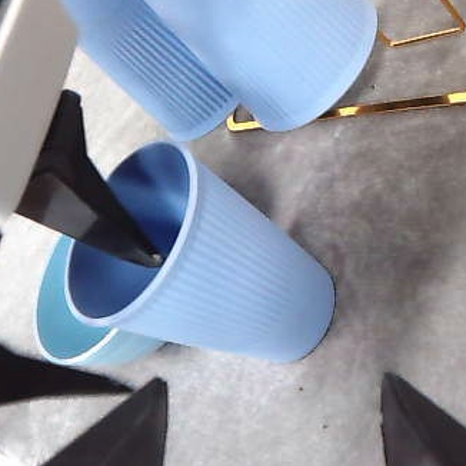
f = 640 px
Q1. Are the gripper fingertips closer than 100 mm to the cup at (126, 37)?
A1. Nope.

